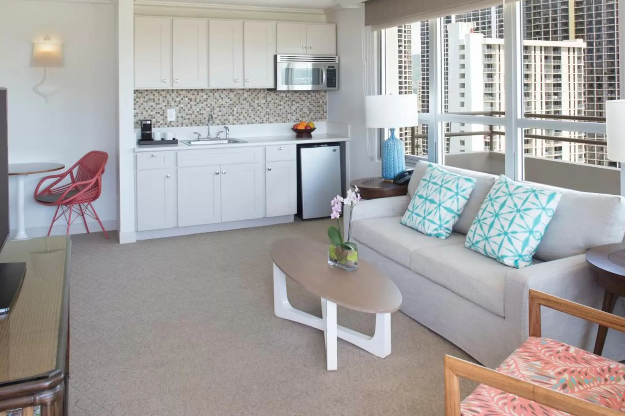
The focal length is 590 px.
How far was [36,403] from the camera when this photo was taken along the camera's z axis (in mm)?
1445

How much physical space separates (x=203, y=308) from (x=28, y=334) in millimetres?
2297

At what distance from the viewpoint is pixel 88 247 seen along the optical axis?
5662 mm

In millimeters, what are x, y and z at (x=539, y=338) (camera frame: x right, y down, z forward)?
(882, 508, 2247)

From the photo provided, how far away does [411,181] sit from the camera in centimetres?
459

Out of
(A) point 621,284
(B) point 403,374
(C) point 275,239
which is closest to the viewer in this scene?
(A) point 621,284

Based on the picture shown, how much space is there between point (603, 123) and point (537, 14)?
98 cm

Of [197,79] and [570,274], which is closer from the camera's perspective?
[570,274]

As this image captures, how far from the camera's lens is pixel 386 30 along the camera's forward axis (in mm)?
5921

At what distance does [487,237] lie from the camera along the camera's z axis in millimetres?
3270

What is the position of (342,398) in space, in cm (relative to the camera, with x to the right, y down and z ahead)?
(14, 88, 272)

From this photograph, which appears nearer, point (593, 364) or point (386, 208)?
point (593, 364)

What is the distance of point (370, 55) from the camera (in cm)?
611

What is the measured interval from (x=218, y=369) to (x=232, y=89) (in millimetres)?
4240

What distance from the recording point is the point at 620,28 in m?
3.30

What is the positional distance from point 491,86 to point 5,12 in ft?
15.1

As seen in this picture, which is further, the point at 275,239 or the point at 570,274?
the point at 275,239

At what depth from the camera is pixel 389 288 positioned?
9.65ft

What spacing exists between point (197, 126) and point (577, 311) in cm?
519

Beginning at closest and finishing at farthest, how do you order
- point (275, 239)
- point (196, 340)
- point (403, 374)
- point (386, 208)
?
point (403, 374) → point (196, 340) → point (386, 208) → point (275, 239)

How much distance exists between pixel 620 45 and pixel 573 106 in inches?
20.9

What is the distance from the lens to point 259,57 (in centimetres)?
647

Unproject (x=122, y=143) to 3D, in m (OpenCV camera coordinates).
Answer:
(-1.80, -0.62, 5.70)
